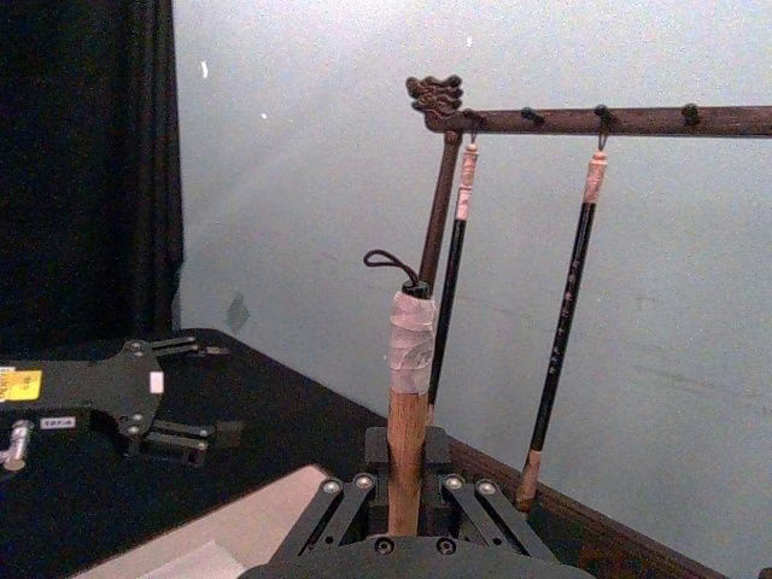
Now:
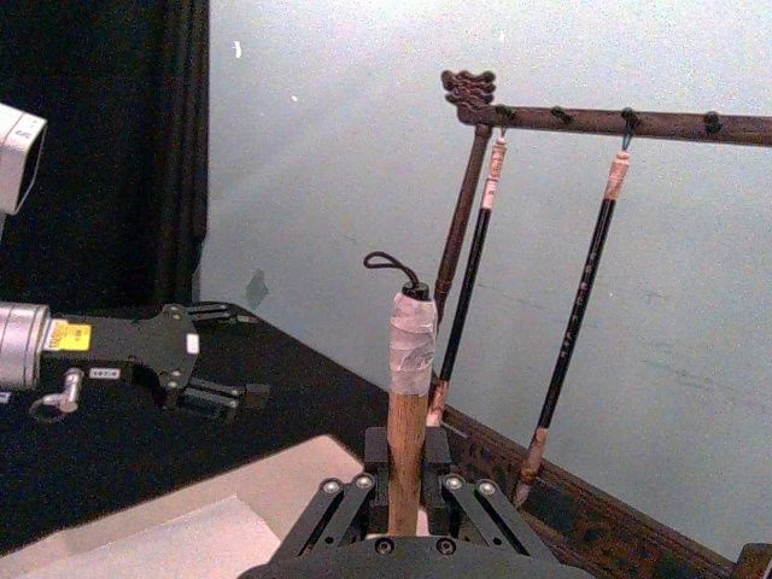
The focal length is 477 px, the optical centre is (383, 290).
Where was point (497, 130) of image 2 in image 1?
[467, 137]
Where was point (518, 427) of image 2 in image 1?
[510, 449]
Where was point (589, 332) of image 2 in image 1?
[578, 342]
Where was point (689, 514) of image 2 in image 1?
[696, 527]
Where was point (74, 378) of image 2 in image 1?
[21, 431]
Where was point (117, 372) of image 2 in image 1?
[72, 420]
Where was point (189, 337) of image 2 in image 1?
[153, 375]
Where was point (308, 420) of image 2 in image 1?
[291, 449]
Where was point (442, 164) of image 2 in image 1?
[416, 175]
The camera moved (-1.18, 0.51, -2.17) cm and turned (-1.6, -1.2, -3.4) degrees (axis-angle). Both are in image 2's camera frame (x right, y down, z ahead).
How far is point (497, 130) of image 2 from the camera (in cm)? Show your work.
Match in image 1: (467, 137)
Lens distortion: small
Corrected for the turn = (467, 137) rotated by (1.6, 1.2, 3.4) degrees = (488, 127)
Shift in x = 488 - 497 = -9 px, too small to triangulate
Depth ~ 51.2 cm
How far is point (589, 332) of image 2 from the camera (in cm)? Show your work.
Match in image 1: (578, 342)
Lens distortion: small
Corrected for the turn = (578, 342) rotated by (1.6, 1.2, 3.4) degrees = (586, 341)
Shift in y = 341 - 332 = 9 px, too small to triangulate
Depth ~ 46.2 cm
